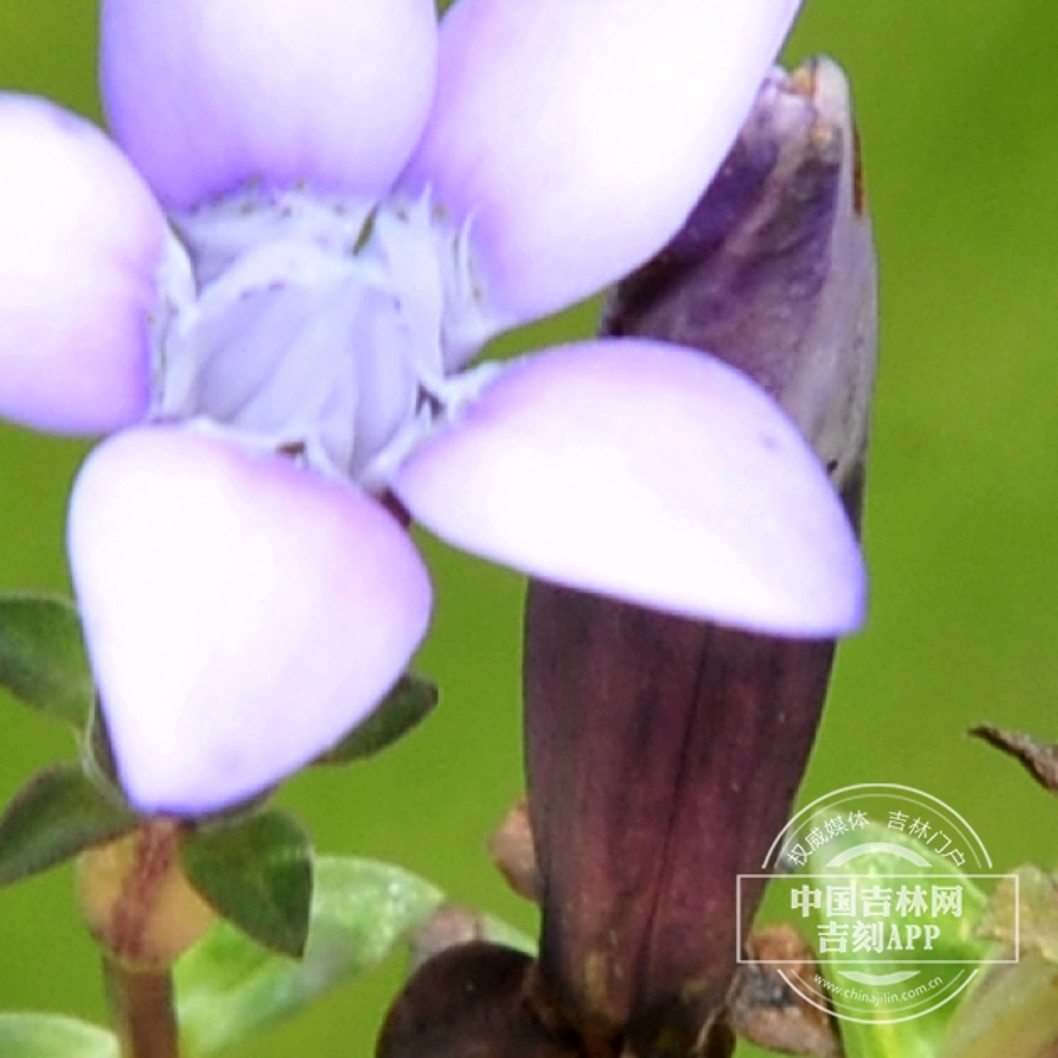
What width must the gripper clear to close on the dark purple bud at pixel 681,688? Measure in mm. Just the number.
5
